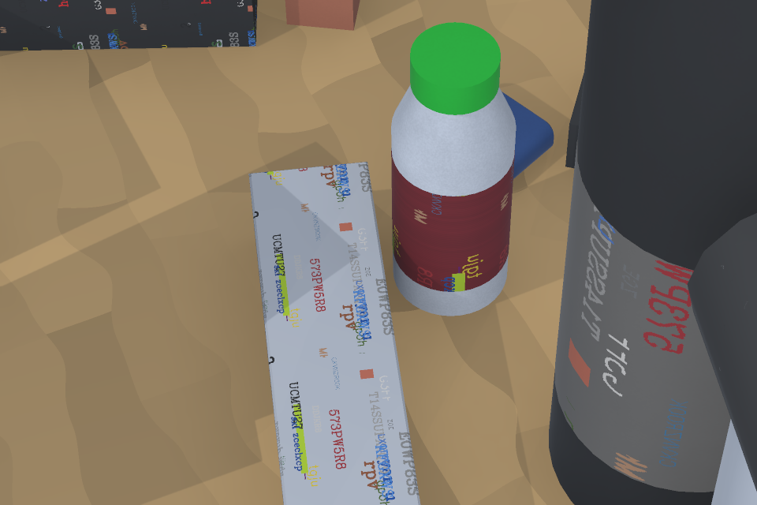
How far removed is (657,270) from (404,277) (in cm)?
18.5

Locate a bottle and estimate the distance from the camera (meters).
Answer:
(452, 173), 0.677 meters

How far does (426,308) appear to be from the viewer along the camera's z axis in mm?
741

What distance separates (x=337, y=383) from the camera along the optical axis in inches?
26.69

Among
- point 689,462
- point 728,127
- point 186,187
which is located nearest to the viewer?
point 728,127

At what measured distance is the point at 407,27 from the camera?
83.3 centimetres

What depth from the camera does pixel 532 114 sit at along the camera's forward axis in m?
0.78

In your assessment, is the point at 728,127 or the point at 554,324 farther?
the point at 554,324

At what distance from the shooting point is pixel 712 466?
2.083ft

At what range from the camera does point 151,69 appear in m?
0.82

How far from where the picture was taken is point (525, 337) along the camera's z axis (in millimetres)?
735

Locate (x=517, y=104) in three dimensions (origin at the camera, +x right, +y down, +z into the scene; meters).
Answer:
(0.055, -0.058, 0.785)

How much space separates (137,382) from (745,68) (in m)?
0.30

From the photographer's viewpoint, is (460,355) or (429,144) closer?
(429,144)

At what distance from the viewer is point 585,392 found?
0.64 metres

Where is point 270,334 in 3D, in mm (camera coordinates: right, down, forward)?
(-37, 28, 691)

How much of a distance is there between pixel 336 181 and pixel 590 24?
20.6cm

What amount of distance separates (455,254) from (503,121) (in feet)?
0.19
